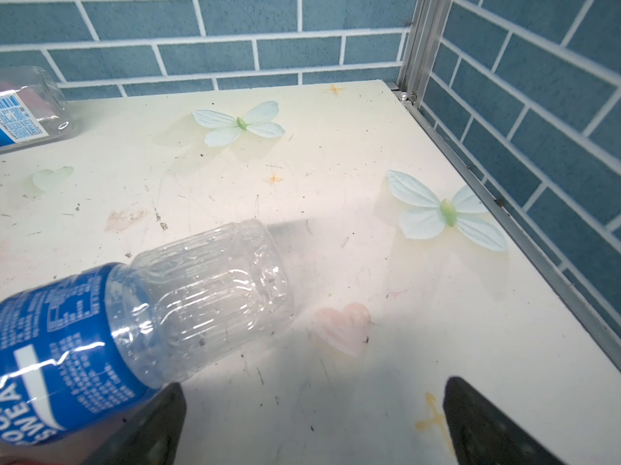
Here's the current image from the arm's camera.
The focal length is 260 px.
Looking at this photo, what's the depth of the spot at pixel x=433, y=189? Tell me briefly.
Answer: Around 25.2 cm.
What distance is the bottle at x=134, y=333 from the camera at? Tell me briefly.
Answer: Depth: 10.4 cm.
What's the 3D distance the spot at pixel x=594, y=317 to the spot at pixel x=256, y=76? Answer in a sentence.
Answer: It's about 46.4 cm.
